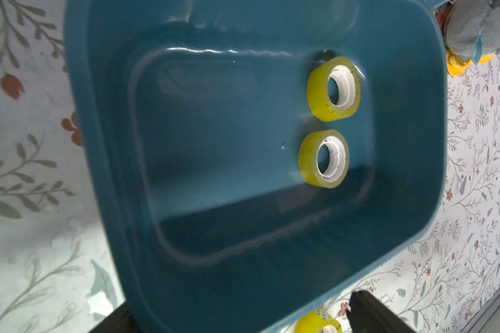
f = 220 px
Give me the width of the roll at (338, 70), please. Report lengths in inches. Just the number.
2.0
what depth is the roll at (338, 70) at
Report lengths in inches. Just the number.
7.2
